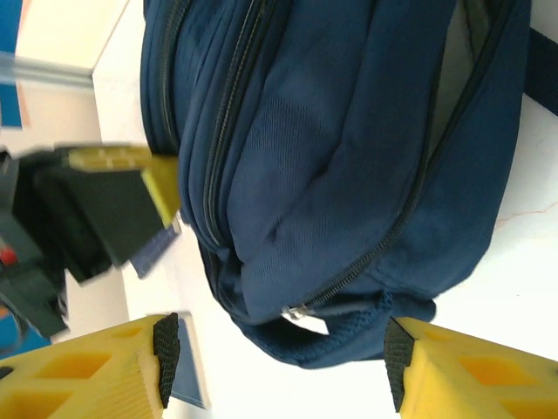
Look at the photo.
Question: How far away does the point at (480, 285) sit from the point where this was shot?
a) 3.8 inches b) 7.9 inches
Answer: b

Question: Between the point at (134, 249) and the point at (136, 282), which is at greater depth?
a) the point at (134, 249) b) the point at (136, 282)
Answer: b

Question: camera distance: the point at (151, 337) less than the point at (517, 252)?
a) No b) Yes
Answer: b

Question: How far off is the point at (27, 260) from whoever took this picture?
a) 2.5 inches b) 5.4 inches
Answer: b

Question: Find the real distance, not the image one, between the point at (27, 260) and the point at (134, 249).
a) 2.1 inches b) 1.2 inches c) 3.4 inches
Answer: a

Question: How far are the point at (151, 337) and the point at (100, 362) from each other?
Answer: 0.4 inches.

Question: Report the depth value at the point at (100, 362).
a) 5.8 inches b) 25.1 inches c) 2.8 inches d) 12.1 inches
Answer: c

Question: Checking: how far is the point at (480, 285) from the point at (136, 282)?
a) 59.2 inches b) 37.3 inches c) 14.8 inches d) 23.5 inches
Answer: d

